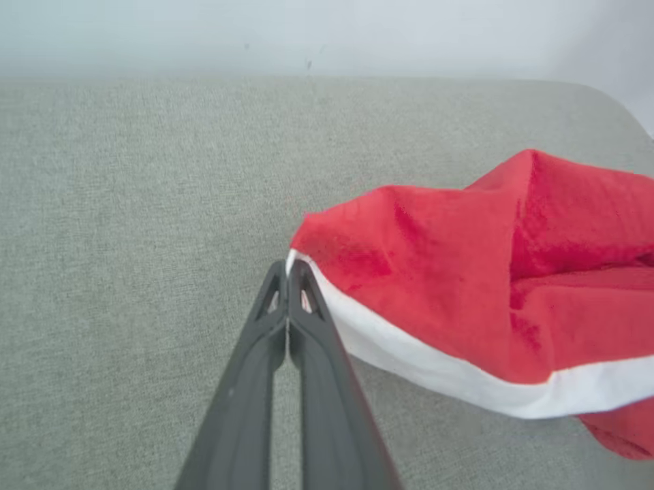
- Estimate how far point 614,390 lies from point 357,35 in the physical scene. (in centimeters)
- 44 cm
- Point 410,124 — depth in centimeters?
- 30 cm
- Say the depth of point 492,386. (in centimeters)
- 11 cm
